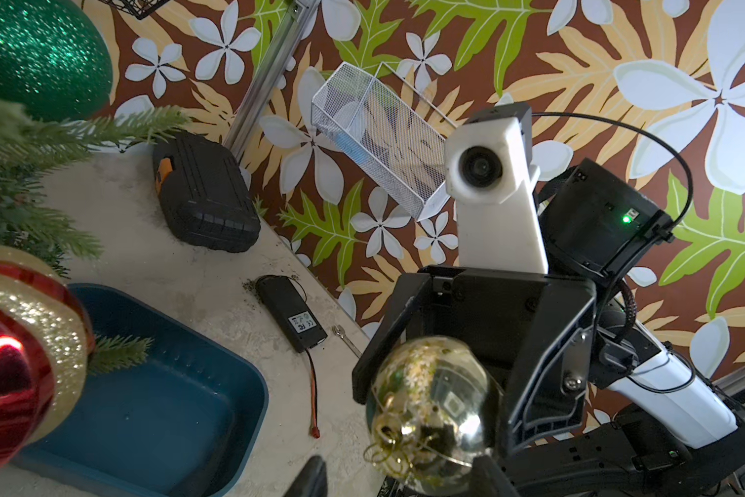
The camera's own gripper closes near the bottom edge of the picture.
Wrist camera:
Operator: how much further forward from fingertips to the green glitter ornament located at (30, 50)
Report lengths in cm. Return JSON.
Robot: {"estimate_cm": 10.7}
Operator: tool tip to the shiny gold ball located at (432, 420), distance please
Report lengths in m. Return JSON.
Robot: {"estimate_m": 0.021}
